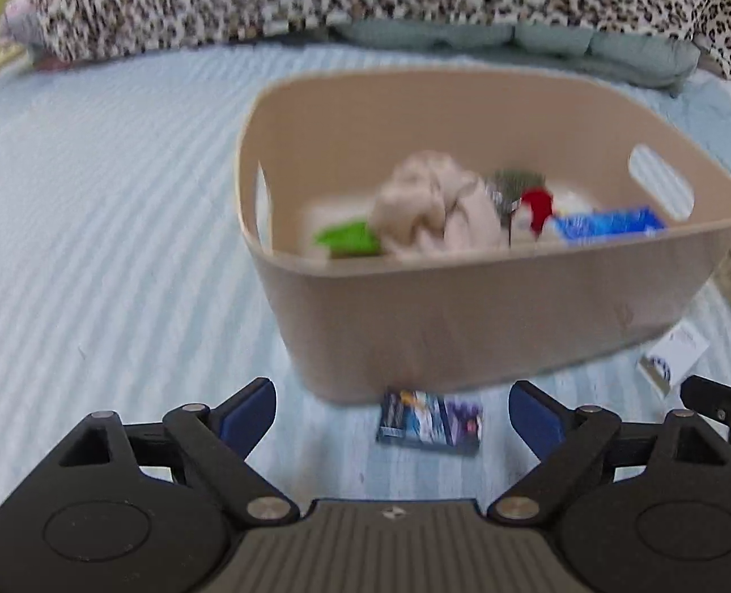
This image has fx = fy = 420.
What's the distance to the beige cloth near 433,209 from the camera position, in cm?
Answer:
Estimated at 24 centimetres.
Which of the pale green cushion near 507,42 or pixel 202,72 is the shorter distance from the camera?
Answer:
Pixel 202,72, by the look of it.
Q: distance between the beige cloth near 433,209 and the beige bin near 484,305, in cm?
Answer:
About 10 centimetres.
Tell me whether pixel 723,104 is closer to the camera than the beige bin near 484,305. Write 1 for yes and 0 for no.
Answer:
0
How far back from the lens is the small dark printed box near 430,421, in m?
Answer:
It's about 0.20 metres away.
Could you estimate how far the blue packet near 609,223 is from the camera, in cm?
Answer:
About 23 centimetres from the camera.
